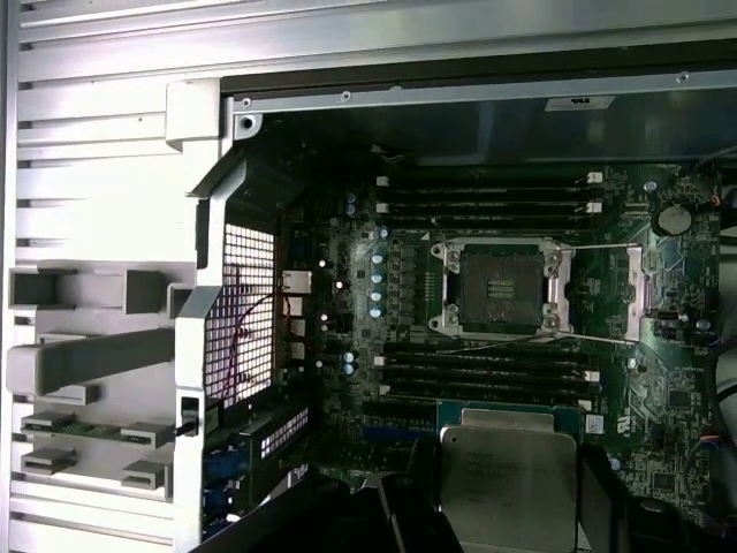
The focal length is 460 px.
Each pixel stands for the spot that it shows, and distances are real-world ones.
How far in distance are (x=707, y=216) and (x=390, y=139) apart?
221 mm

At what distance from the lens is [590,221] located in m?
0.320

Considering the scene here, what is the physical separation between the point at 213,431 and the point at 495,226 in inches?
9.13

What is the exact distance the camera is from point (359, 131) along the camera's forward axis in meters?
0.262

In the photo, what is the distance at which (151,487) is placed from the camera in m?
0.389

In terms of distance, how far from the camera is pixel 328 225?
363mm

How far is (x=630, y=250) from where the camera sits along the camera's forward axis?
0.886 feet

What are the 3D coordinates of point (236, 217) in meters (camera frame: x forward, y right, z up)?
(0.277, -0.079, 0.041)

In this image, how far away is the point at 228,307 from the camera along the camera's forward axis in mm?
259

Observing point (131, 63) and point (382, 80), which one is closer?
point (382, 80)

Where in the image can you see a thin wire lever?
(599,247)

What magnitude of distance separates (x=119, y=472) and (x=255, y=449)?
241 mm

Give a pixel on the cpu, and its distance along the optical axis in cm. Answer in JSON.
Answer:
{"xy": [507, 478], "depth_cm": 15.3}

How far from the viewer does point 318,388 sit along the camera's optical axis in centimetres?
36.5

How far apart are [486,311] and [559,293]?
51 mm

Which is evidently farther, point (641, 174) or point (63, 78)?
point (63, 78)

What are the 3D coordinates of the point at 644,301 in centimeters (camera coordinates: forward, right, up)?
(26.4, 16.2, -0.9)

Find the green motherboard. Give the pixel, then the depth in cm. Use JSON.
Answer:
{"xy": [346, 300], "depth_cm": 36.0}

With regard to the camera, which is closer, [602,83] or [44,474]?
[602,83]

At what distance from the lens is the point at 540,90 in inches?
7.43
